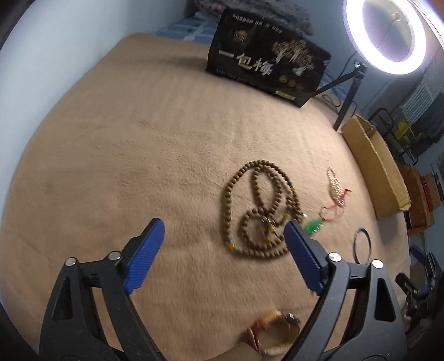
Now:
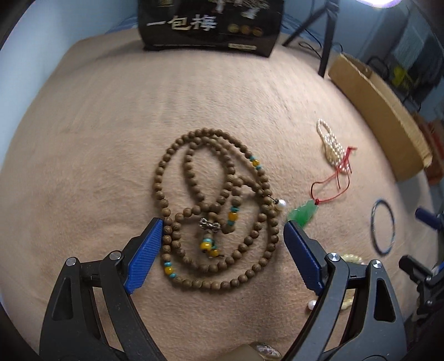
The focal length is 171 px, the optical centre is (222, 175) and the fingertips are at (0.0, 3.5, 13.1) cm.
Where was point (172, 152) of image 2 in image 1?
[243, 171]
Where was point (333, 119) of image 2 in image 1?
[338, 167]
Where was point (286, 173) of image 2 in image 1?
[307, 198]
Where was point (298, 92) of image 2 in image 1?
[318, 143]
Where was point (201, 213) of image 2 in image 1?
[262, 212]
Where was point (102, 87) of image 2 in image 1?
[175, 94]
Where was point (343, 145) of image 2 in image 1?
[342, 187]
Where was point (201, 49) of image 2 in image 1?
[254, 87]
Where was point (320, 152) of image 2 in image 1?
[327, 189]
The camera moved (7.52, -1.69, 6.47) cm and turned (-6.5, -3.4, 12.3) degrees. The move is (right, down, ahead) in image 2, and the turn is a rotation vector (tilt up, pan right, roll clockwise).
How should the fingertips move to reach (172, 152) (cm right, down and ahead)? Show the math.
Match in image 1: (243, 171)
Lens distortion: small
With the camera's turn undone = (243, 171) rotated by (6.5, 3.4, -12.3) degrees = (250, 146)
Parallax in x = 250 - 172 = 78 px
Pixels from centre = 250 - 222 = 28 px
Depth = (focal length × move right - pixels from centre × move ahead) / parallax = (171 × 7.52 - 28 × 6.47) / 78 = (1285.92 - 181.16) / 78 = 1104.76 / 78 = 14.2 cm
Right of the camera = (x - centre x) × depth / focal length = (172 - 222) × 14.2 / 171 = -4.2 cm
Down from the camera = (y - centre y) × depth / focal length = (152 - 175) × 14.2 / 171 = -1.9 cm
From the fingertips = (right, down, depth) - fingertips = (-4.2, -1.9, 14.2) - (0.0, 3.5, 13.1) = (-4.2, -5.4, 1.1) cm
Between the fingers? no
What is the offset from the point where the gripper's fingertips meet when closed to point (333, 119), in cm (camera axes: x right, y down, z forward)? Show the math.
Match in image 1: (338, 167)
Lens distortion: too large to triangulate
Estimated depth ≈ 19.2 cm
Right of the camera ≈ 15.3 cm
Down from the camera ≈ -7.7 cm
From the fingertips = (right, down, depth) - fingertips = (15.3, -7.7, 19.2) - (0.0, 3.5, 13.1) = (15.3, -11.2, 6.1) cm
Between the fingers? no
